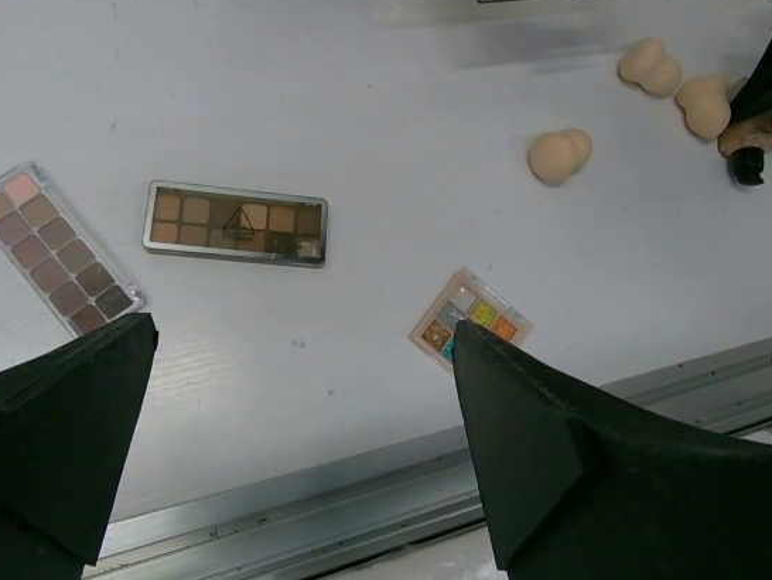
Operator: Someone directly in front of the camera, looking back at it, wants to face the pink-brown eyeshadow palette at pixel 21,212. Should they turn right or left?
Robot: Right.
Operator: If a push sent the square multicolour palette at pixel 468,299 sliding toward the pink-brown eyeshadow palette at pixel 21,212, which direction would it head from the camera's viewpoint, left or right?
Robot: Left.
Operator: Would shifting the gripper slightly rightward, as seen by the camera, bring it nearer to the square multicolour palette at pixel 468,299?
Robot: Yes.
